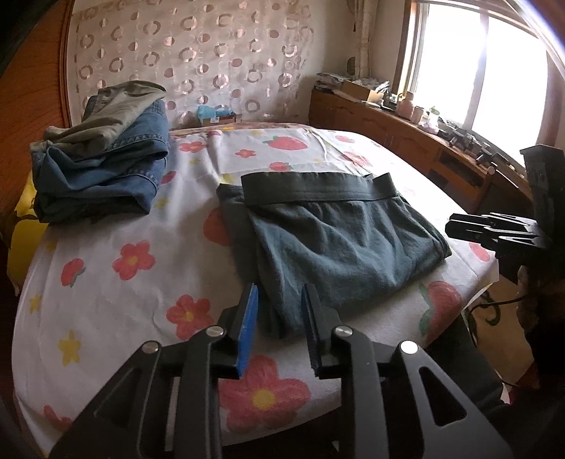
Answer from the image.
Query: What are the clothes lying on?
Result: A bed with a flowered sheet
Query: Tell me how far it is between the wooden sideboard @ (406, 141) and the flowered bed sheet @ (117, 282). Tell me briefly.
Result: ~159.1 cm
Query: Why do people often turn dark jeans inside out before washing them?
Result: It helps to keep the colour on the outside from fading.
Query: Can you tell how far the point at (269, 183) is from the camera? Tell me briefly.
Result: Estimated at 18.6 cm.
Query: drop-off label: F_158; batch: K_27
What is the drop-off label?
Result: F_158
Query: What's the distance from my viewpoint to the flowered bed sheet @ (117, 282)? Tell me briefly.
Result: Roughly 13.9 cm.
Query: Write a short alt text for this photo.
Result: Robot grippers reach toward a partly folded grey garment on a bed, with a stack of folded clothes to the left.
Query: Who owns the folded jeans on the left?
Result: I can't tell from the photo who owns them.
